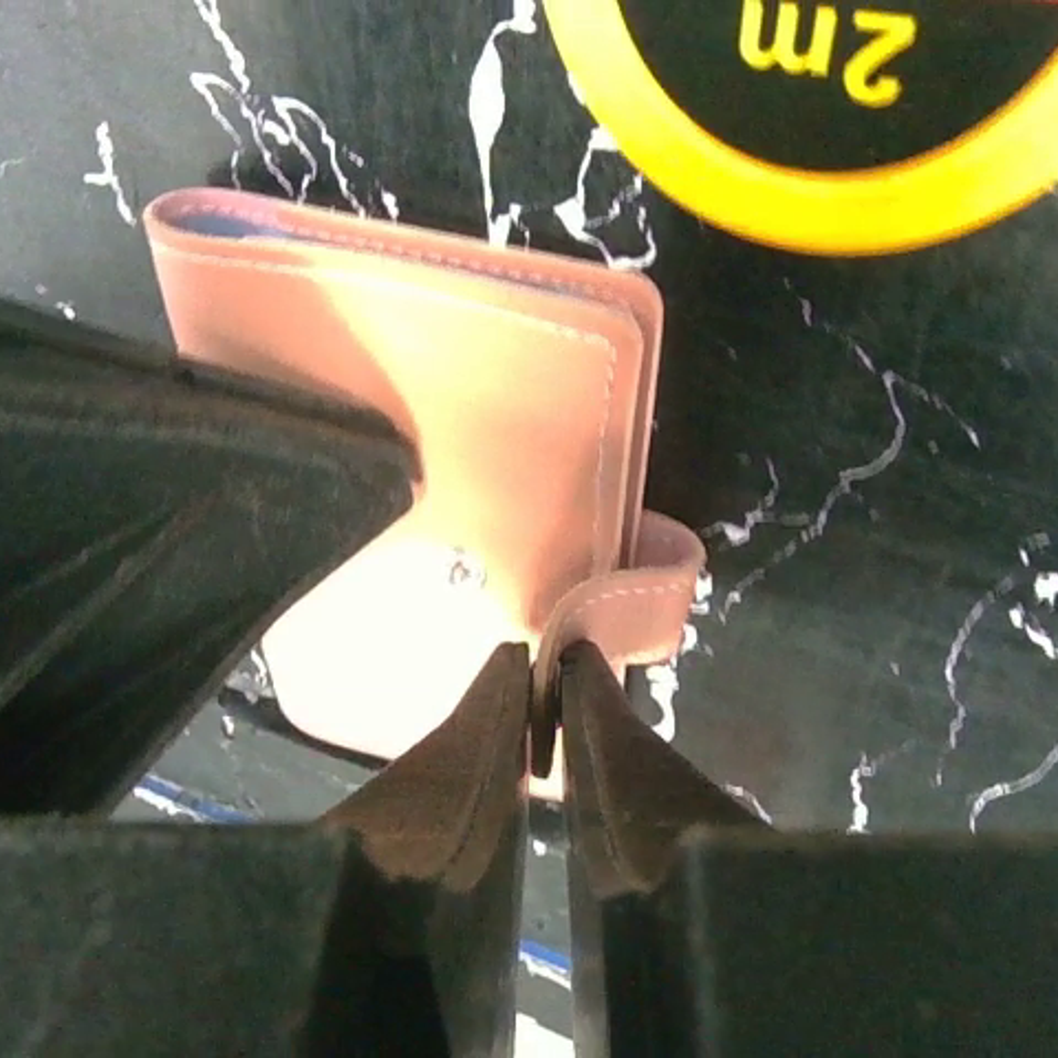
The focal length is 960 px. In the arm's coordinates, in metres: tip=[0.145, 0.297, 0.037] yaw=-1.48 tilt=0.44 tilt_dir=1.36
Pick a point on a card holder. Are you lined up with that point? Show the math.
Card holder: at (488, 340)
Where the gripper would land: (575, 608)
Error right in the image ≈ -0.015 m
Error up in the image ≈ 0.045 m
Image right, in the arm's axes = (cos(yaw), sin(yaw)) = (cos(-1.48), sin(-1.48)) = (0.091, -0.996)
Image up, in the arm's axes = (-sin(yaw), cos(yaw)) = (0.996, 0.091)
Move = error right × image right + error up × image up = -0.015 × (0.091, -0.996) + 0.045 × (0.996, 0.091) = (0.043, 0.019) m
New position = tip + move = (0.145, 0.297) + (0.043, 0.019) = (0.188, 0.316) m
Length of the move = √(0.043² + 0.019²) = 0.047 m
Lined up (within 0.02 m)? 0.047 ≥ 0.02, so no
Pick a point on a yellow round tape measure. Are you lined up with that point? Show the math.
Yellow round tape measure: at (849, 126)
Where the gripper would land: (575, 608)
Error right in the image ≈ 0.029 m
Error up in the image ≈ 0.085 m
Image right, in the arm's axes = (cos(yaw), sin(yaw)) = (cos(-1.48), sin(-1.48)) = (0.091, -0.996)
Image up, in the arm's axes = (-sin(yaw), cos(yaw)) = (0.996, 0.091)
Move = error right × image right + error up × image up = 0.029 × (0.091, -0.996) + 0.085 × (0.996, 0.091) = (0.087, -0.021) m
New position = tip + move = (0.145, 0.297) + (0.087, -0.021) = (0.232, 0.276) m
Length of the move = √(0.087² + (-0.021)²) = 0.089 m
Lined up (within 0.02 m)? 0.089 ≥ 0.02, so no
